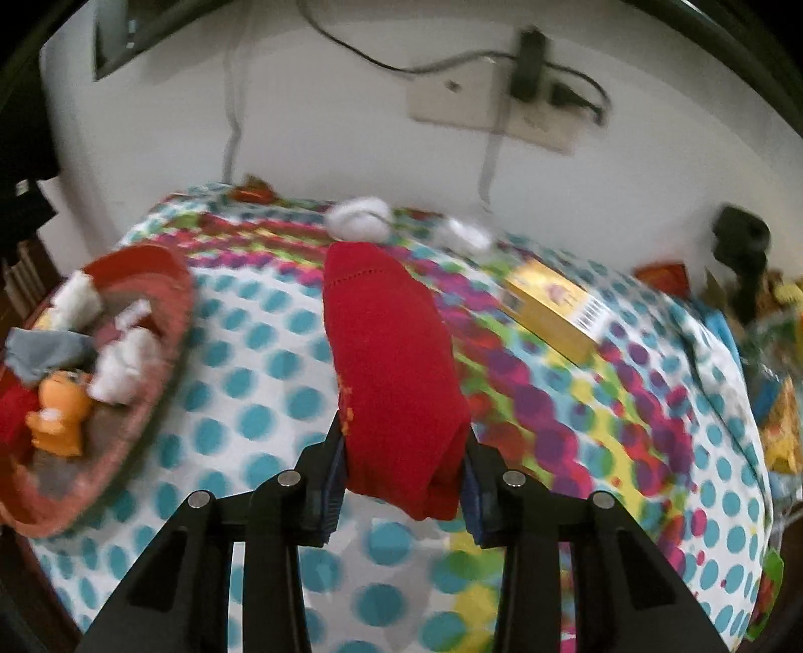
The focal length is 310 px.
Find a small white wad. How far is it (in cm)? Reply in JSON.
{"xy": [464, 234], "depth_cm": 26.2}
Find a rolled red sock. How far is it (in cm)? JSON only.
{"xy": [392, 362], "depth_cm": 9.2}
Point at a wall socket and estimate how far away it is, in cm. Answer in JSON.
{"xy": [493, 107], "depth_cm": 22.5}
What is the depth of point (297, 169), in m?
0.34
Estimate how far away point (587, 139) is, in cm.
21.5
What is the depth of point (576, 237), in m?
0.30
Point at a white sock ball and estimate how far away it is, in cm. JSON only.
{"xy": [359, 219], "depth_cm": 25.8}
